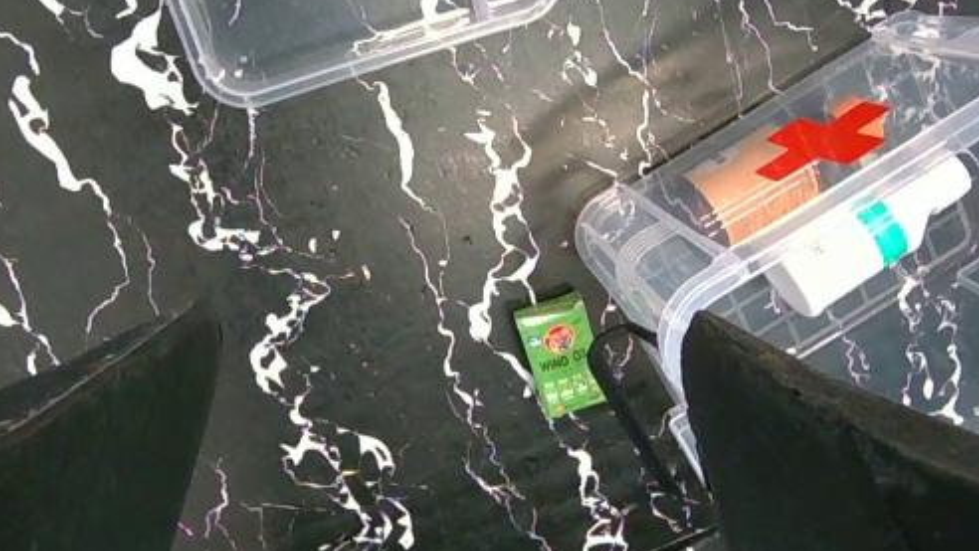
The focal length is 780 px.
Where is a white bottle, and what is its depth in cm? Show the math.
Pixel: (864, 243)
Edge pixels: (780, 294), (966, 170)
Apparent size = sqrt((966 - 780)^2 + (294 - 170)^2) = 224 px
True size: about 10.4 cm
Distance from the camera = focal length * true size / apparent size = 780 * 10.4 / 224 = 36.2 cm
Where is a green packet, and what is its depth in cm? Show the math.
Pixel: (556, 331)
Edge pixels: (546, 302), (579, 409)
Apparent size = sqrt((579 - 546)^2 + (409 - 302)^2) = 112 px
True size: about 5.8 cm
Distance from the camera = focal length * true size / apparent size = 780 * 5.8 / 112 = 40.4 cm
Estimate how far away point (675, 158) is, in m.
0.38
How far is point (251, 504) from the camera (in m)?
0.40
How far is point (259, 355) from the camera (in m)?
0.38
